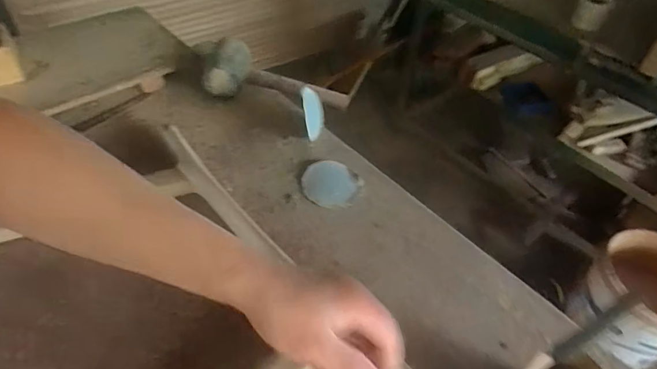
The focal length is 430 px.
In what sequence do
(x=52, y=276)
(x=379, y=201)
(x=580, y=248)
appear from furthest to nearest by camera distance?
(x=580, y=248)
(x=379, y=201)
(x=52, y=276)

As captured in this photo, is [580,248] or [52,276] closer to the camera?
[52,276]

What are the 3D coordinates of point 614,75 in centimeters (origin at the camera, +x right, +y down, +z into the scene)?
(73.4, -28.1, 109.7)

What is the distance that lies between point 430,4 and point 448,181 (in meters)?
0.72

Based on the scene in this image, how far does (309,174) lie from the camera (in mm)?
821

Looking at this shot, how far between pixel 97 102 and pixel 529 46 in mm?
1304

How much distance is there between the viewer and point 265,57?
1793 millimetres

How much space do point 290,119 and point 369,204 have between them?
26.8 centimetres

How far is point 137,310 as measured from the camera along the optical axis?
2.077ft

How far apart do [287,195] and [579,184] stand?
1374 mm

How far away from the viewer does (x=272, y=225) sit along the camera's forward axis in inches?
29.73

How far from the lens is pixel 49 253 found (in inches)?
26.45

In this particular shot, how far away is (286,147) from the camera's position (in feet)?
2.93

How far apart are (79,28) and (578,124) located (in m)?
1.39

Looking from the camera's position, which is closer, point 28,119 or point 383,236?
point 28,119

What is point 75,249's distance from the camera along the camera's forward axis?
0.33m

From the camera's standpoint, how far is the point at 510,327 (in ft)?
2.11

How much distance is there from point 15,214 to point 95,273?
1.294ft

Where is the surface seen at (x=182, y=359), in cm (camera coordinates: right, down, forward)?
(-20.1, 24.2, 59.0)

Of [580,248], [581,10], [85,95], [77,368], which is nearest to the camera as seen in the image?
[77,368]

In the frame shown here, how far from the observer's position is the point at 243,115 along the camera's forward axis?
91.5 cm

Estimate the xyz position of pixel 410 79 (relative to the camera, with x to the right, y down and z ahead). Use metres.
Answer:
(0.334, -0.431, 1.749)

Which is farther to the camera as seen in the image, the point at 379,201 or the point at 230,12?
the point at 230,12
